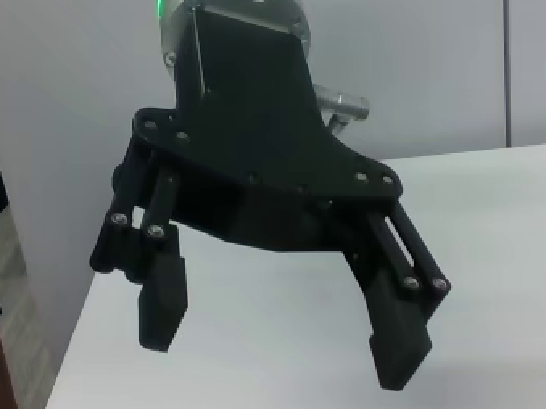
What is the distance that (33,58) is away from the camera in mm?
736

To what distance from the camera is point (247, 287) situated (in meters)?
0.588

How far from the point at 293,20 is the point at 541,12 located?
0.386 meters

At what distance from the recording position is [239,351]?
1.744ft

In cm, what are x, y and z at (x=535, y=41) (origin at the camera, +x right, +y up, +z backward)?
(18.7, 11.7, -70.2)

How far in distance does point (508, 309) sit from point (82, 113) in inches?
14.77

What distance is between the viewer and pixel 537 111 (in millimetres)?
728

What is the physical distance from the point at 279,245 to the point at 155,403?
0.759 ft

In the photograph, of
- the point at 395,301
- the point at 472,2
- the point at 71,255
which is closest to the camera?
the point at 395,301

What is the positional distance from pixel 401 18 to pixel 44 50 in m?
0.268

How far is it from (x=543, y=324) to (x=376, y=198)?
0.840 feet

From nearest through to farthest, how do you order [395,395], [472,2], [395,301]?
1. [395,301]
2. [395,395]
3. [472,2]

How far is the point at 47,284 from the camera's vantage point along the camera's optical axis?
83.7 centimetres

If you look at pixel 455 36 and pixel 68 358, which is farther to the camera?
pixel 455 36

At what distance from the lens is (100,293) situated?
1.987ft

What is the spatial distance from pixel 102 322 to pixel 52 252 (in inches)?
10.31

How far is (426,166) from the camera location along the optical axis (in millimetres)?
699

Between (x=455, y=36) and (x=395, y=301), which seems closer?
(x=395, y=301)

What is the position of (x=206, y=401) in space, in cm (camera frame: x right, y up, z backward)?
(-3.3, -9.9, -49.7)

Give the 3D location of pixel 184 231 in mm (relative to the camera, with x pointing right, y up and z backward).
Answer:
(-60, -18, -665)

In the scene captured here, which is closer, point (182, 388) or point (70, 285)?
point (182, 388)

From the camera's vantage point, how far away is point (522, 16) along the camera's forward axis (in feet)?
2.276

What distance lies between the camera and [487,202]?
25.22 inches
